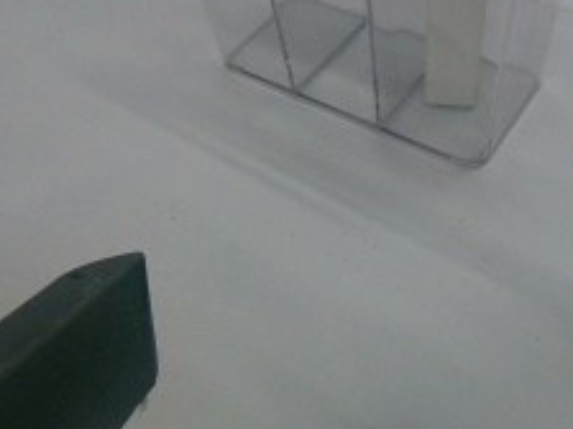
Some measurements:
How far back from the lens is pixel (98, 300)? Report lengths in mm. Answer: 79 millimetres.
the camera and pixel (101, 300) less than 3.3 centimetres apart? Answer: No.
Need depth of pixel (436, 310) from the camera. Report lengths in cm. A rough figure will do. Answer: 17 centimetres.
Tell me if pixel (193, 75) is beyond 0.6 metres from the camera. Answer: No.
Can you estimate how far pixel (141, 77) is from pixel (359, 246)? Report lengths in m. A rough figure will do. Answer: 0.14 metres.
